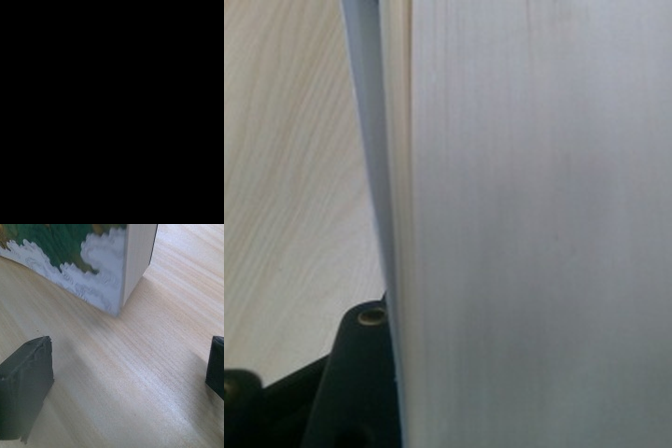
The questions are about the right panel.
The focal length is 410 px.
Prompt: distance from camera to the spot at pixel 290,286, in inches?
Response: 11.4

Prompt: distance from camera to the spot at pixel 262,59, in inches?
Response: 13.0

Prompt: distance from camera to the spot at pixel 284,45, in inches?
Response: 13.1

